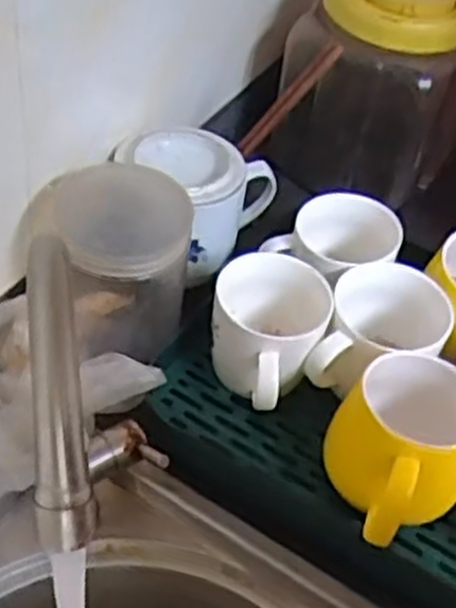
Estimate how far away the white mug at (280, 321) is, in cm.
60.6
